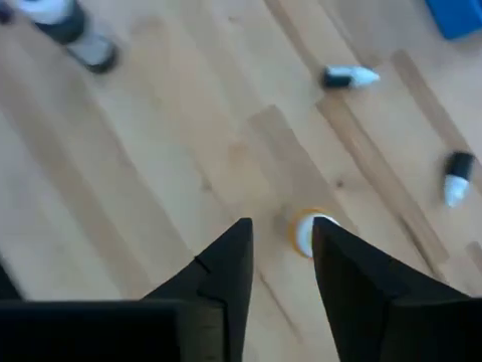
### Which edge of the small white-tipped bottle seen at [462, 159], right or left as the camera sees it, should a person grab to hold it at the end farthest from the gripper?
right

### To protect a centred gripper from the blue basket seen at [462, 15], on which side should a bumper pad go, right or left?
right

### Which side of the frame, left or right, holds the blue basket seen at [462, 15]?
right

